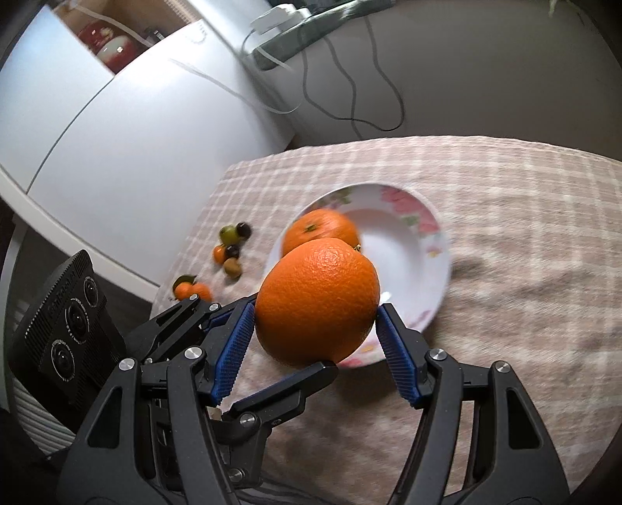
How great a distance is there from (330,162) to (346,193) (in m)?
0.121

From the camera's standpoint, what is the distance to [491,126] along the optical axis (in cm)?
40.0

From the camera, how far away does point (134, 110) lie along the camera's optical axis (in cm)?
34.6

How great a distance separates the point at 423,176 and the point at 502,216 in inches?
4.01

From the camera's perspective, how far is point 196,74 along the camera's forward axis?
438mm

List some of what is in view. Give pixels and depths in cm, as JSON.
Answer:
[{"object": "white cabinet", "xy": [136, 116], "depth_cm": 35.4}, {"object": "white flowered plate", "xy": [420, 248], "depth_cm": 18.6}, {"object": "big orange", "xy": [317, 301], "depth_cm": 9.8}]

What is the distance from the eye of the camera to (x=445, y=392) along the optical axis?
5.2 cm

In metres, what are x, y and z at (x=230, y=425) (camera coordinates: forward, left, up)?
(0.076, 0.035, -0.077)

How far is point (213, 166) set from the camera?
21.31 inches

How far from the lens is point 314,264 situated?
10.6 centimetres

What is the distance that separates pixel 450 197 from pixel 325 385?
0.687ft

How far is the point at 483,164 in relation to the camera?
204 mm

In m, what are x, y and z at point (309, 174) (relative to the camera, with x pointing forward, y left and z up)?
(0.352, 0.006, 0.108)

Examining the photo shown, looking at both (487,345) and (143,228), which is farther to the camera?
(143,228)

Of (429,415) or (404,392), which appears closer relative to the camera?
(429,415)

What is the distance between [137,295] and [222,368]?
1.639 feet

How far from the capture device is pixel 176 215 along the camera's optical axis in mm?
482

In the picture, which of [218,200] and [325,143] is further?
[325,143]
